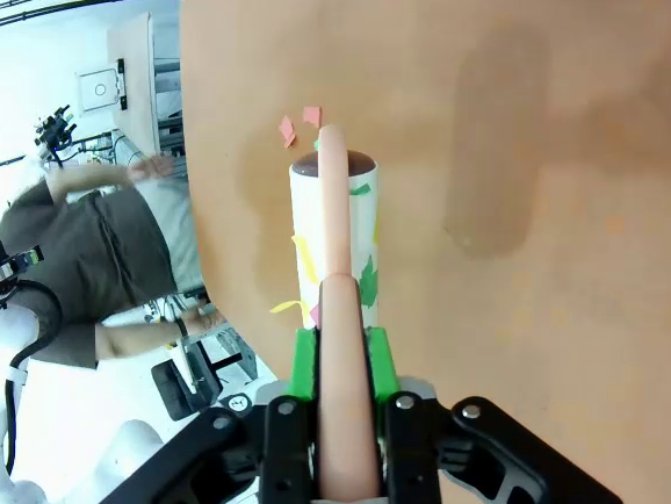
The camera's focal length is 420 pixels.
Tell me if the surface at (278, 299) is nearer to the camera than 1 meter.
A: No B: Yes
B: Yes
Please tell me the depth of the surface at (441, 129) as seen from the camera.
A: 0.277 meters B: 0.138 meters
A: 0.277 meters
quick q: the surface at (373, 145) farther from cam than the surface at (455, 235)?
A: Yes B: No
A: Yes
